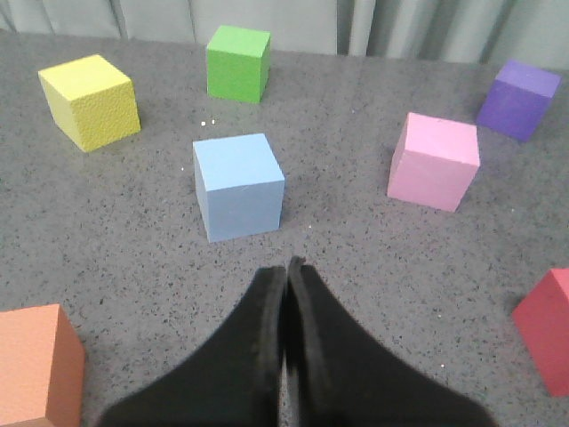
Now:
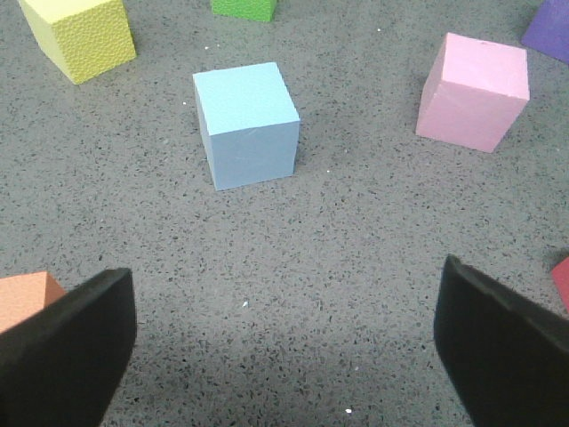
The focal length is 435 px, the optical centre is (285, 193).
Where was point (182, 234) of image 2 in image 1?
[177, 280]
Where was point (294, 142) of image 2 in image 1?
[280, 200]
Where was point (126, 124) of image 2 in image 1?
[129, 186]
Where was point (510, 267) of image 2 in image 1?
[475, 310]
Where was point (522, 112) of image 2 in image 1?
[477, 177]
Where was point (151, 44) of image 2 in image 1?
[154, 120]
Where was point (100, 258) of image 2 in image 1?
[101, 302]
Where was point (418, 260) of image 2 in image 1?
[392, 304]
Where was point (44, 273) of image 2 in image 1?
[56, 305]
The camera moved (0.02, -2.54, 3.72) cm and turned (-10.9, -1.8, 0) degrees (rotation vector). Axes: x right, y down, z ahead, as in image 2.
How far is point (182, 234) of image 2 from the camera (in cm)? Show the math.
In image 1: (177, 280)
Lens distortion: small
Corrected for the turn = (177, 280) rotated by (10.9, 1.8, 0) degrees = (193, 196)
Shift in y = 196 - 234 = -38 px
Pixels from centre = 196 - 193 = 3 px
Depth = (focal length × move down - pixels from centre × move ahead) / shift = (435 × (-2.54) - 3 × 3.72) / (-38) = (-1104.9 - 11.16) / (-38) = -1116.06 / (-38) = 29.4 cm
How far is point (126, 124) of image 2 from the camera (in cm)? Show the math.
In image 1: (129, 186)
Lens distortion: small
Corrected for the turn = (129, 186) rotated by (10.9, 1.8, 0) degrees = (141, 102)
Shift in y = 102 - 124 = -22 px
Pixels from centre = 102 - 193 = -91 px
Depth = (focal length × move down - pixels from centre × move ahead) / shift = (435 × (-2.54) - (-91) × 3.72) / (-22) = (-1104.9 - (-338.52)) / (-22) = -766.38 / (-22) = 34.8 cm
